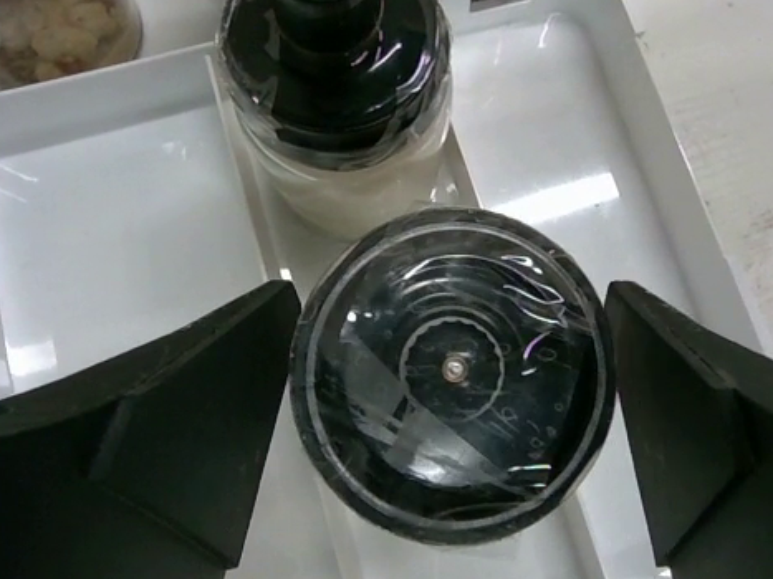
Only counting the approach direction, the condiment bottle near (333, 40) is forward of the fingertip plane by 3.7 cm.
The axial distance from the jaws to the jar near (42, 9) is 10.6 cm.
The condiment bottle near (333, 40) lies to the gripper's left.
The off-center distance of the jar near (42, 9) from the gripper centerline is 13.6 cm left.
